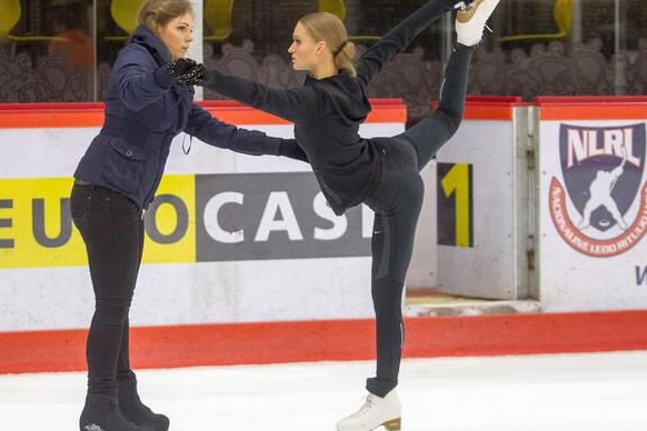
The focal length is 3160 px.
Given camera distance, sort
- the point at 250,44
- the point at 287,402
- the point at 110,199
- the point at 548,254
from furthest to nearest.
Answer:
the point at 250,44 → the point at 548,254 → the point at 287,402 → the point at 110,199

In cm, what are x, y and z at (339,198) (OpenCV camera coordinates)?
(5, -5, 971)

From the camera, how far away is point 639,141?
45.5 feet

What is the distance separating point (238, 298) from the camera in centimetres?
1303

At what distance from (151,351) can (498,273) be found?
190 centimetres

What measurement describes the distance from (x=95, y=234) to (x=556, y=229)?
469 centimetres

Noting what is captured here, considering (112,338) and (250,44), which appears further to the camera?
(250,44)

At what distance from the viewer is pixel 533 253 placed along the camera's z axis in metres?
13.8

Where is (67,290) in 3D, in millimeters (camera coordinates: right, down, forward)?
(-1024, 300, 12631)

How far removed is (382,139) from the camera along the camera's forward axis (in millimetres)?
9913

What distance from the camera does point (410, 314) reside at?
533 inches

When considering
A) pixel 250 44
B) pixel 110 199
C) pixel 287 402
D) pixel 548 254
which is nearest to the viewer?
pixel 110 199

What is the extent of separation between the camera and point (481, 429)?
411 inches

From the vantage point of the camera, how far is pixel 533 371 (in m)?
12.8

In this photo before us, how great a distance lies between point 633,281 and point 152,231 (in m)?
2.35

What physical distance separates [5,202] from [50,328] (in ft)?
1.78

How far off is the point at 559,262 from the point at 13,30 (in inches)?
190

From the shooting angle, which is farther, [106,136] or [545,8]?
[545,8]

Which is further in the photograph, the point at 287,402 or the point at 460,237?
the point at 460,237

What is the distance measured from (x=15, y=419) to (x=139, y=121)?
6.07 ft

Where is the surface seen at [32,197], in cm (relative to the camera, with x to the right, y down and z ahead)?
(-116, -7, 1256)

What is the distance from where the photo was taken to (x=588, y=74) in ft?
62.2

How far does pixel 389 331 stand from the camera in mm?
9804
